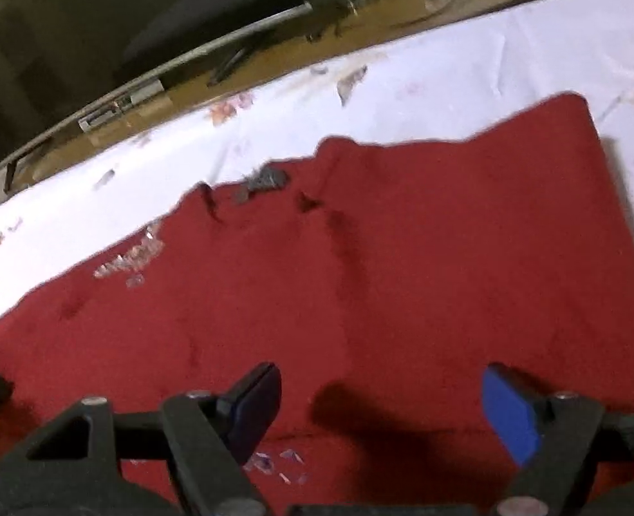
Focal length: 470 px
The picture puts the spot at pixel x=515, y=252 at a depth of 176 mm.
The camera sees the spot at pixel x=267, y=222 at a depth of 275 mm.
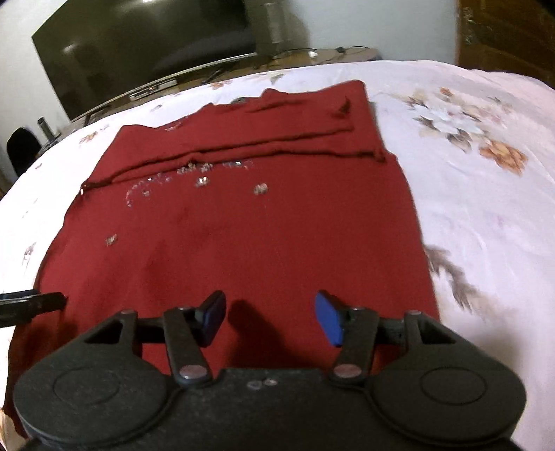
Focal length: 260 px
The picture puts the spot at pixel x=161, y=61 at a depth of 886 mm.
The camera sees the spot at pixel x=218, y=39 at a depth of 821 mm.
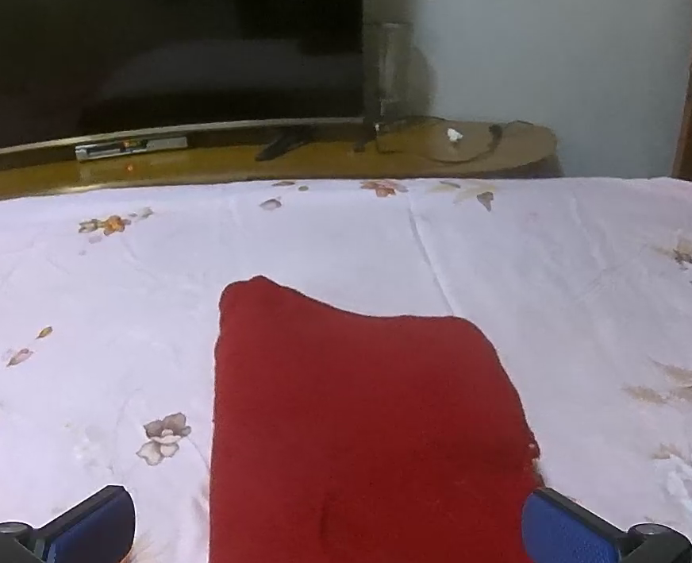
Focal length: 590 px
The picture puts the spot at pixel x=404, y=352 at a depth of 460 mm.
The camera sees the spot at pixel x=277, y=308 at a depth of 509 mm.
